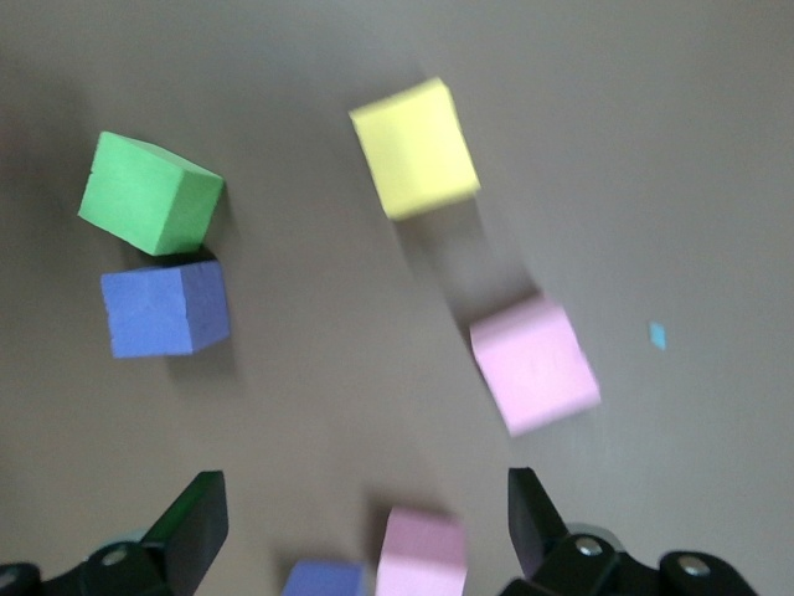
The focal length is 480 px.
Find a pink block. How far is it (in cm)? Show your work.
Location: (422, 553)
Endpoints: (382, 550), (466, 559)
Size in pixels = √((466 − 382)² + (559 − 550)²) = 84 px
Actual size ≈ 6.2 cm
Depth = focal length × actual size / size in pixels = 480 × 6.2 / 84 = 35.4 cm
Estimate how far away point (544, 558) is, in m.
0.111
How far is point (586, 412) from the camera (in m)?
0.361
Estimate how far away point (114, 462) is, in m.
0.404
